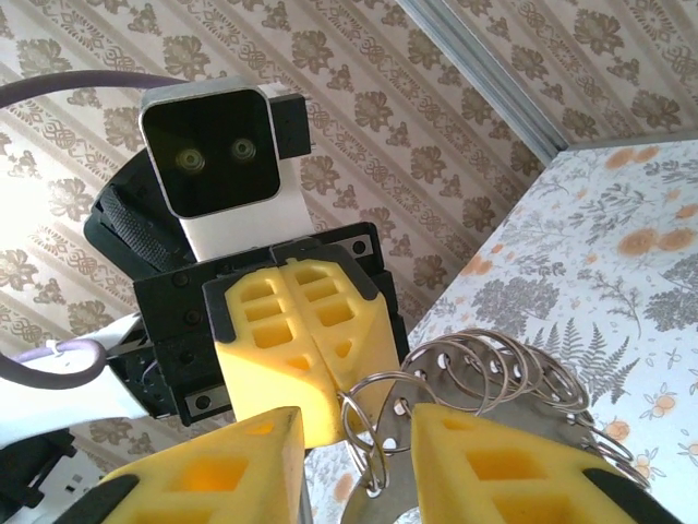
What's the camera depth reading for the point at (x=94, y=413)?
=> Approx. 0.289m.
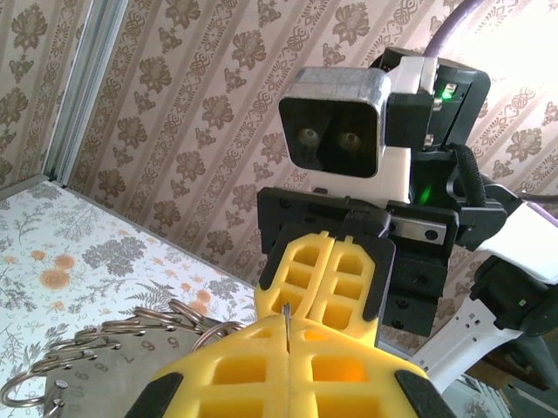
What's the camera depth reading for the point at (x=506, y=347)?
=> Approx. 1.310m.
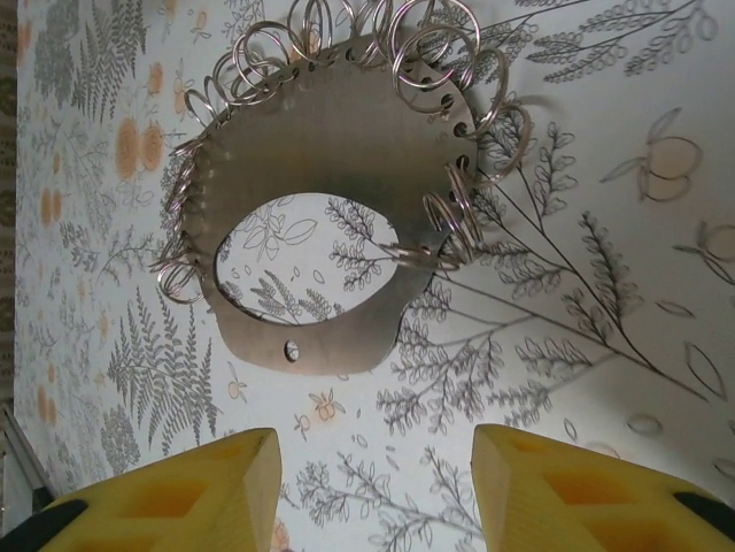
What's the camera depth reading for the point at (x=86, y=475)?
=> Approx. 0.367m.
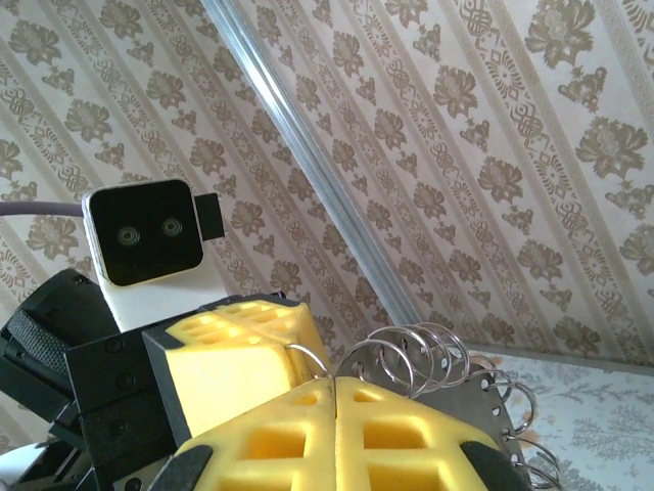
What's the camera depth reading for the point at (x=234, y=358)?
=> Approx. 0.110m.
